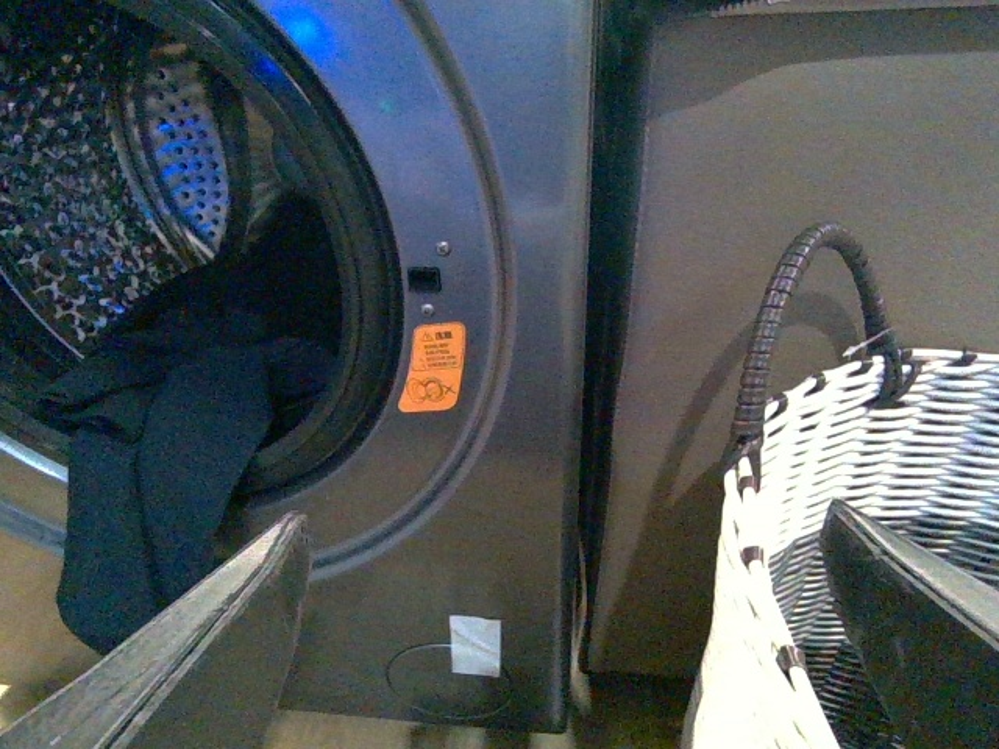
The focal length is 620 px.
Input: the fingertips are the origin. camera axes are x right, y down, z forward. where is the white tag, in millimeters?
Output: [-27, 187, 404]
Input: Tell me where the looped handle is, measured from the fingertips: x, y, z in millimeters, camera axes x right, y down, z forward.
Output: [135, -87, 169]
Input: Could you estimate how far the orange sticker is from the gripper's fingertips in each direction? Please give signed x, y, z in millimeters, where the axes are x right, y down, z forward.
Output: [-47, -32, 272]
